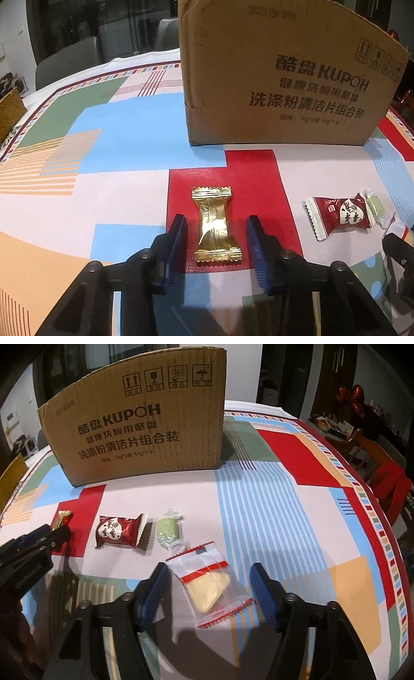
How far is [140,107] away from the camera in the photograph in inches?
9.23

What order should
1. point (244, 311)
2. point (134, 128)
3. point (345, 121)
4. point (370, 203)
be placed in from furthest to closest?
point (134, 128) → point (345, 121) → point (370, 203) → point (244, 311)

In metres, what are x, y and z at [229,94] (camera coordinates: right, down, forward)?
(0.017, -0.057, 0.132)

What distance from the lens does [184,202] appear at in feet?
0.452

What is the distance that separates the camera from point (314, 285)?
0.058m

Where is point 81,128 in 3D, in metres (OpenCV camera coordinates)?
(-0.180, -0.058, 0.214)

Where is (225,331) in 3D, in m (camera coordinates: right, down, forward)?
(0.009, 0.098, 0.077)

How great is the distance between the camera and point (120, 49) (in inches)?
43.48

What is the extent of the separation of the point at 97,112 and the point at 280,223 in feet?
0.933

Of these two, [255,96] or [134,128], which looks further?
[134,128]

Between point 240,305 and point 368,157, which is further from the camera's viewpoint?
point 368,157

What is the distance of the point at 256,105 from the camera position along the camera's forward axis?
0.140 m

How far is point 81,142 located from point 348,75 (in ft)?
0.976

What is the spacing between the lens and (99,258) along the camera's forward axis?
0.106 metres

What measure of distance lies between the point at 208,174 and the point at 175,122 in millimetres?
85

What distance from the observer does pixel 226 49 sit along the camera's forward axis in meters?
0.103

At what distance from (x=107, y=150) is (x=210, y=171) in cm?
11.7

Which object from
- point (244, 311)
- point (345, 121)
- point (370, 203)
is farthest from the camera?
point (345, 121)

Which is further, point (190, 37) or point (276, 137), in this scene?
point (276, 137)

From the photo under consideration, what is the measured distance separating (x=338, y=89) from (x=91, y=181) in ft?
0.803

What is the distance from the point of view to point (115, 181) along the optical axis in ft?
0.497

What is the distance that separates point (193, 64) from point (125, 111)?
159 mm

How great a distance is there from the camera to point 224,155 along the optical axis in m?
0.167
